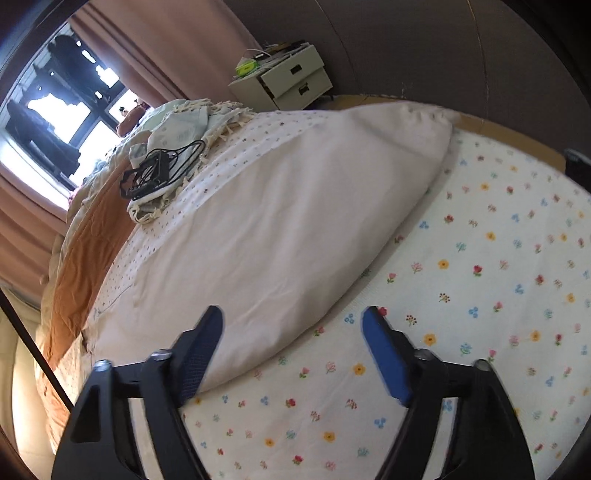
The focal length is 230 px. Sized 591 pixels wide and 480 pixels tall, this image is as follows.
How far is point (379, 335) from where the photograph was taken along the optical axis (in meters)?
0.09

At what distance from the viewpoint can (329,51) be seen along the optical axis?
0.90 metres

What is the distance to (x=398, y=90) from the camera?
864 mm

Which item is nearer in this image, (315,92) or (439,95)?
(439,95)

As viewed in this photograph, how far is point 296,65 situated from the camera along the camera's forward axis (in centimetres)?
89.8

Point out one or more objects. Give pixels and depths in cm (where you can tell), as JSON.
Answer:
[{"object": "white nightstand", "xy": [292, 81], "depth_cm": 93.5}, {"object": "flowered sheet", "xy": [480, 295]}]

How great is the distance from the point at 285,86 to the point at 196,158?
75.4cm

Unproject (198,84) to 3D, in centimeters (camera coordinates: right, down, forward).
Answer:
(-51.1, -90.8, 99.1)

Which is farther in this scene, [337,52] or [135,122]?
[135,122]

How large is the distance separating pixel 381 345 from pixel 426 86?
3.799 feet

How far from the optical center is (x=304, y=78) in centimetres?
96.6

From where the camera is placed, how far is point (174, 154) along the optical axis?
0.51 m

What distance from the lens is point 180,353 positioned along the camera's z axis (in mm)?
72

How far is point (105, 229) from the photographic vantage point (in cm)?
56.9

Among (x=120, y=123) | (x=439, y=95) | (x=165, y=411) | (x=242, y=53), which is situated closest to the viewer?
(x=165, y=411)

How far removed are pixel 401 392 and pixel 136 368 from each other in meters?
0.10

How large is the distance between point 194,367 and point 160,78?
1.40 m

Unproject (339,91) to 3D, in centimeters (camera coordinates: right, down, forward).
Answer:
(29.2, -91.5, 112.5)
